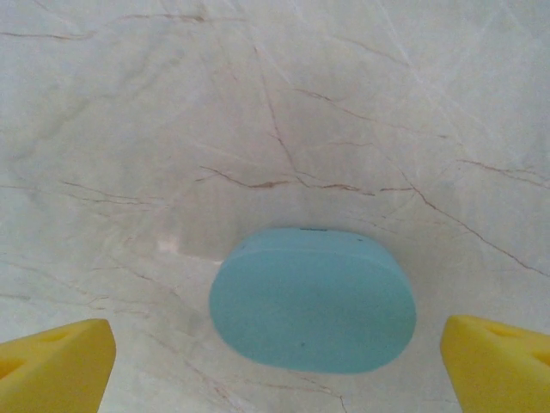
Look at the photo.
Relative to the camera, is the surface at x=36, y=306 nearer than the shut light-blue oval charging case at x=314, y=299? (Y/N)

N

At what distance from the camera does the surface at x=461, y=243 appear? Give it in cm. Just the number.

10.8

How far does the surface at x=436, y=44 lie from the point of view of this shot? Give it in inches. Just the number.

3.6

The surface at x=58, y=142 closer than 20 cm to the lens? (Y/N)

Y

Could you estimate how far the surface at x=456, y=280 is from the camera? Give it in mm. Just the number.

112

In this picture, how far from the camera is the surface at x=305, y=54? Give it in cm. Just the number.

9.8

